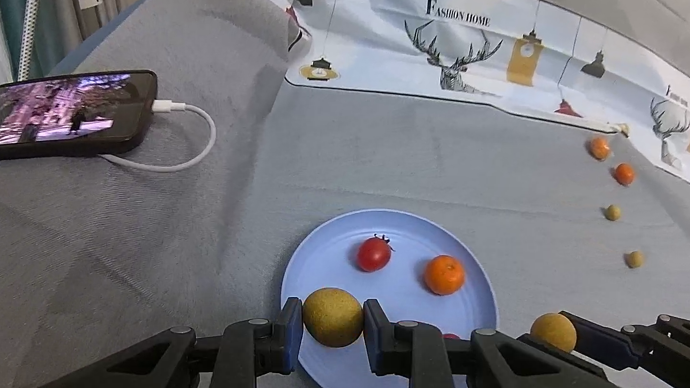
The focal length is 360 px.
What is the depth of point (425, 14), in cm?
53.2
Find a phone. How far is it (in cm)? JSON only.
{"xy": [82, 113], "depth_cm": 18.4}
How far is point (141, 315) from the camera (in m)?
0.19
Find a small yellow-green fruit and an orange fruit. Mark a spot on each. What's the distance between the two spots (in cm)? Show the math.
Small yellow-green fruit: pixel (553, 329), depth ≈ 14.9 cm
Orange fruit: pixel (444, 273), depth ≈ 32.0 cm
Gap in the image plane ≈ 1.0 cm
Depth gap = 32.0 - 14.9 = 17.1 cm
Total distance = √(gap in the image plane² + depth gap²) = √(1.0² + 17.1²) = 17.1 cm
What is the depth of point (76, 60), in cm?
22.9
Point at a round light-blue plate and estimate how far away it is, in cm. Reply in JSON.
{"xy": [324, 258], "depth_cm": 33.4}
